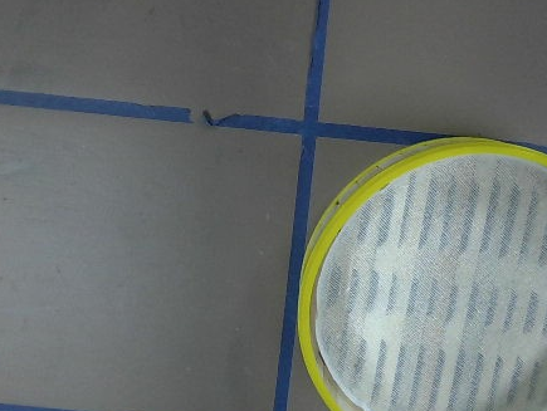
Q1. depth of the surface at (189, 307)
Use inches. Round it. Answer in JSON.
A1. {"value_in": 17}

Q2. depth of the surface at (380, 400)
Use inches. Round it. Answer in JSON.
A2. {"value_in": 16}

Q3. depth of the surface at (537, 171)
Use inches. Round it. Answer in JSON.
A3. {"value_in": 15}

